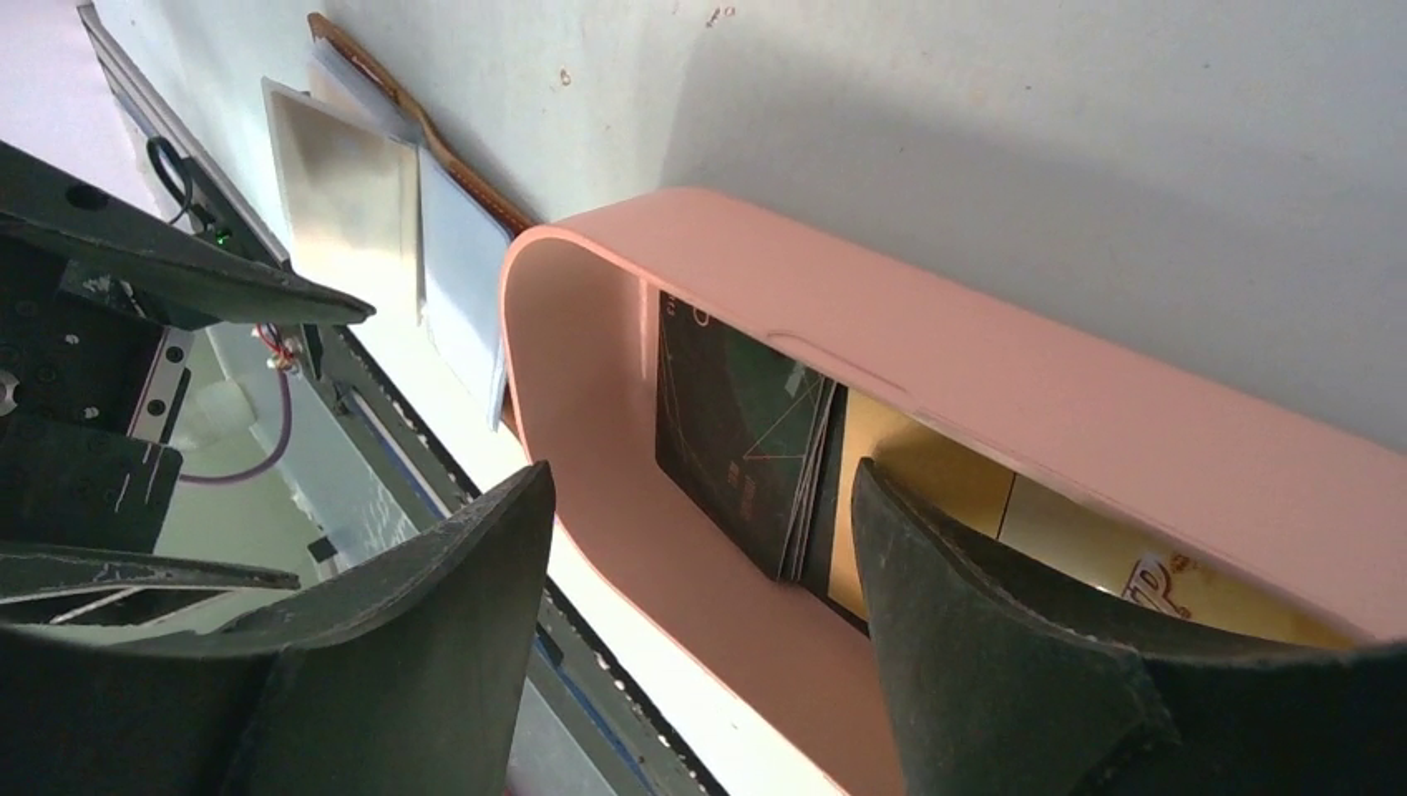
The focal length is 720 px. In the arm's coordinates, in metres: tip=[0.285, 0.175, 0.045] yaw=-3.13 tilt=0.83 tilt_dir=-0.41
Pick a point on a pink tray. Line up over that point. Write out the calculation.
Pink tray: at (1268, 490)
Where the gripper would land: (770, 434)
Gap right in the picture ≈ 0.084 m
Gap up in the picture ≈ 0.042 m (measured in the arm's xy plane; from this camera angle, the point appears below the landing spot)
Picture right, in the arm's axes = (cos(yaw), sin(yaw)) = (cos(-3.13), sin(-3.13)) = (-1.000, -0.012)
Picture up, in the arm's axes = (-sin(yaw), cos(yaw)) = (0.012, -1.000)
Move = gap right × picture right + gap up × picture up = 0.084 × (-1.000, -0.012) + 0.042 × (0.012, -1.000) = (-0.083, -0.043) m
New position = tip + move = (0.285, 0.175) + (-0.083, -0.043) = (0.202, 0.132) m
Length of the move = √((-0.083)² + (-0.043)²) = 0.093 m
Lined up before moving (within 0.02 m)? 0.093 ≥ 0.02, so no
